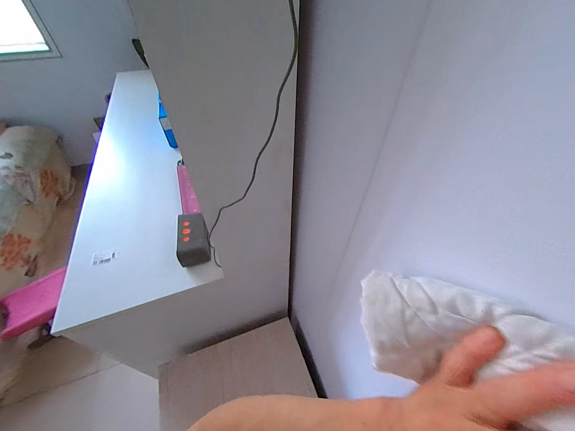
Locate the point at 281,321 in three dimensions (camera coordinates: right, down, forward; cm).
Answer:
(-2.1, 35.8, 82.2)

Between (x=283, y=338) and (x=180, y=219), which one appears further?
(x=283, y=338)

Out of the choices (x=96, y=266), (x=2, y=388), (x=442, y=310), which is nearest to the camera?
(x=442, y=310)

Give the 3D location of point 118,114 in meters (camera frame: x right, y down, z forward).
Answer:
(-0.771, -0.464, 1.110)

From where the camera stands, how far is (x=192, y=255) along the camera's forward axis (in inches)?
22.39

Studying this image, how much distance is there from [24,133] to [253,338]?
1932mm

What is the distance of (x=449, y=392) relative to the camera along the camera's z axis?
0.541ft

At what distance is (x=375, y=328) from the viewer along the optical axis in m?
0.20

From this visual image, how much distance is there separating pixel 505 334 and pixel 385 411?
0.12 metres

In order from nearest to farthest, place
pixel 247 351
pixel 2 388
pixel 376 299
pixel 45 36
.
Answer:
pixel 376 299 → pixel 247 351 → pixel 2 388 → pixel 45 36

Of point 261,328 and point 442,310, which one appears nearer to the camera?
point 442,310

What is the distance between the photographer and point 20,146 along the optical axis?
4.898ft

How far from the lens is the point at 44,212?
160.3 centimetres

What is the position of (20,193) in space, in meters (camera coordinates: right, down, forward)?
(-1.667, -0.137, 1.516)

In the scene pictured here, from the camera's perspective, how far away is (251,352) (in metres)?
0.74

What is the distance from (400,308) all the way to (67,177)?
247.9 cm

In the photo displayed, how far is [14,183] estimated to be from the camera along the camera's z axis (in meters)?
1.49

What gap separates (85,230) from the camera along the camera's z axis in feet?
2.15

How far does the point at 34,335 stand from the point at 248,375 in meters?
1.19

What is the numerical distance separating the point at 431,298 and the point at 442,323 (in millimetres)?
16

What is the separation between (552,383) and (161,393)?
0.84 metres

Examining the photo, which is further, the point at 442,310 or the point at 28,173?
the point at 28,173

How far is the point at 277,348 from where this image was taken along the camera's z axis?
30.20 inches
